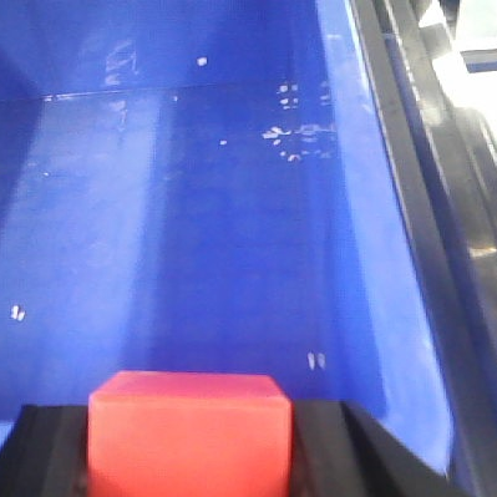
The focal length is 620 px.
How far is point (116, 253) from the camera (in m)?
0.470
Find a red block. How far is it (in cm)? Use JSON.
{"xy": [188, 449], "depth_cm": 9.9}
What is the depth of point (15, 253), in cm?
48.3
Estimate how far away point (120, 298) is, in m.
0.441
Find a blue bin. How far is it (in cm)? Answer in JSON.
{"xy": [52, 196], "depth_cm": 52.1}
